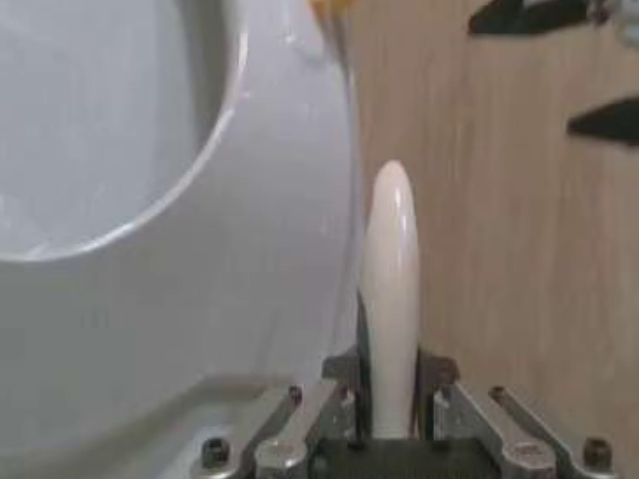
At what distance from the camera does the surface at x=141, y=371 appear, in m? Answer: about 0.274 meters
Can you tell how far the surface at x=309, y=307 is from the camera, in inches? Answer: about 13.0 inches
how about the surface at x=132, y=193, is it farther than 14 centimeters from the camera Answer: yes
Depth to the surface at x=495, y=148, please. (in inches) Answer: about 23.9 inches
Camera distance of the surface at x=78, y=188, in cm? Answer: about 32.2 centimeters
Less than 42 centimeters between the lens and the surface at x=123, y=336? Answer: yes
